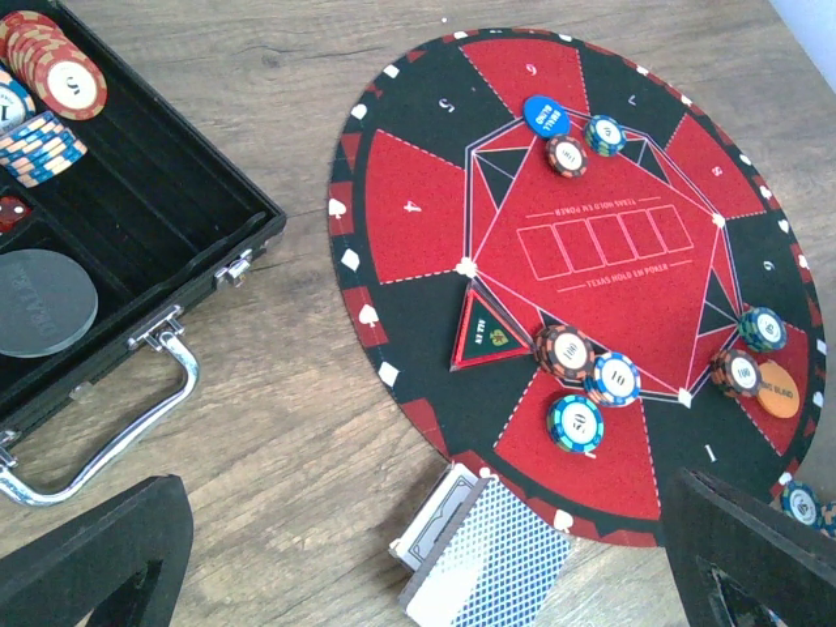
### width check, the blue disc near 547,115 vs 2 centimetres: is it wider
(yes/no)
Yes

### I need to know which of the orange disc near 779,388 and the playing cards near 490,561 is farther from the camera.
The orange disc

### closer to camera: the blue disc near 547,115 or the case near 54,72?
The case

